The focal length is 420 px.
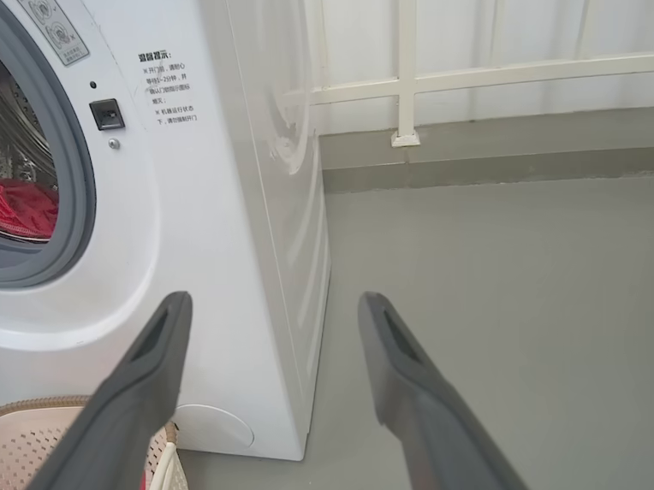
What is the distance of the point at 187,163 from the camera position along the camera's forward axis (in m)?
0.28

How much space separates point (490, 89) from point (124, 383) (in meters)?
1.20

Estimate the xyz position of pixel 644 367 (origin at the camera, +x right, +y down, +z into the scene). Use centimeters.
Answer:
(41.4, 16.1, 61.1)

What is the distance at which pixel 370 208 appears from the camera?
1015mm

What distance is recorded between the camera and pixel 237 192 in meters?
0.29

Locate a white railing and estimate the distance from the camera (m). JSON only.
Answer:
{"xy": [527, 70], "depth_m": 1.000}

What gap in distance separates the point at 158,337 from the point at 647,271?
34.60 inches

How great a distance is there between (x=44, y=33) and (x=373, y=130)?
0.95 meters

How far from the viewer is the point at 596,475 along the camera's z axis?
50.0 cm

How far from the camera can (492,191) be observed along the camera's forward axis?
3.366 feet

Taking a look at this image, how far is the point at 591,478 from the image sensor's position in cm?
49.7

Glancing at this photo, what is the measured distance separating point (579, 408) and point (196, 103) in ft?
1.91

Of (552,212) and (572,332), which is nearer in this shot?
(572,332)

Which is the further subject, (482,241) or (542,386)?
(482,241)

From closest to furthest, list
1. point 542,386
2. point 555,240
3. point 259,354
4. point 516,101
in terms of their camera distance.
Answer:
point 259,354 < point 542,386 < point 555,240 < point 516,101

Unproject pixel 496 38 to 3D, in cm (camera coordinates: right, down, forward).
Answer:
(37.3, -45.8, 97.7)

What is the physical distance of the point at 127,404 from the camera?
6.7 centimetres

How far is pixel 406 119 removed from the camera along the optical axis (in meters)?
1.06
